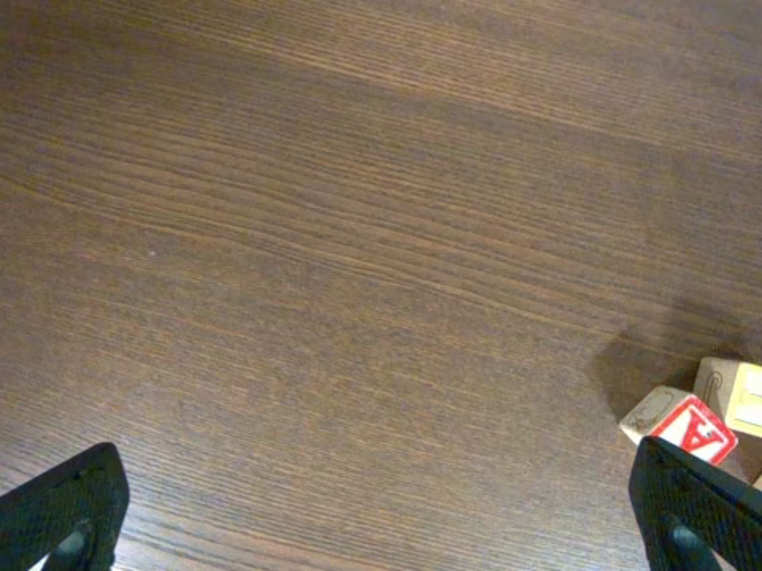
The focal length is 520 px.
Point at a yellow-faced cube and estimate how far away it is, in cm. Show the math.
Pixel: (753, 395)
Endpoints: (739, 430), (756, 367)
Size in the image = √((756 − 739)² + (430 − 367)²) = 65 px
Actual size ≈ 2.9 cm
Depth = focal length × actual size / size in the image = 520 × 2.9 / 65 = 23.2 cm
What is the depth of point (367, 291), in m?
0.271
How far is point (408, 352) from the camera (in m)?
0.268
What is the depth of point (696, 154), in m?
0.268
